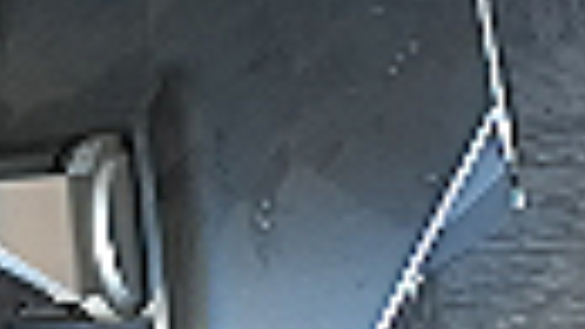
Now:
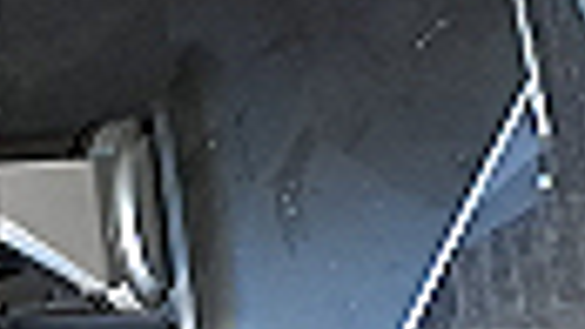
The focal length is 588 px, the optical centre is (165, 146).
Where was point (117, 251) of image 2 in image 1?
[90, 261]
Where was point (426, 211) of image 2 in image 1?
[394, 230]
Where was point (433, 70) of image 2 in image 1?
[403, 92]
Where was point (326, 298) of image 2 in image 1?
[296, 312]
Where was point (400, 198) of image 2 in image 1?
[368, 215]
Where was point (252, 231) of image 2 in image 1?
[227, 245]
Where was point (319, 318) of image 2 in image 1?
out of view
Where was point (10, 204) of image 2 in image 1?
out of view
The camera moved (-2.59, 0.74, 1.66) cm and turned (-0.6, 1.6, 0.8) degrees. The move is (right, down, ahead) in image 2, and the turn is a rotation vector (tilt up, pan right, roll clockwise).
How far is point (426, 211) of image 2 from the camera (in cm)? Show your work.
Same point in image 1: (394, 230)
Lens distortion: small
Corrected for the turn = (394, 230) rotated by (0.6, -1.6, -0.8) degrees = (376, 220)
Disparity in x = 376 − 426 = -50 px
Pixels from centre = 376 − 165 = 211 px
Depth = (focal length × move right − pixels from centre × move ahead) ÷ disparity = (588 × (-2.59) − 211 × 1.66) ÷ (-50) = (-1522.92 − 350.26) ÷ (-50) = -1873.18 ÷ (-50) = 37.5 cm
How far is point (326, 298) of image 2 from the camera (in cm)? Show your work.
Same point in image 1: (296, 312)
Lens distortion: small
Corrected for the turn = (296, 312) rotated by (0.6, -1.6, -0.8) degrees = (281, 303)
Disparity in x = 281 − 326 = -45 px
Pixels from centre = 281 − 165 = 116 px
Depth = (focal length × move right − pixels from centre × move ahead) ÷ disparity = (588 × (-2.59) − 116 × 1.66) ÷ (-45) = (-1522.92 − 192.56) ÷ (-45) = -1715.48 ÷ (-45) = 38.1 cm
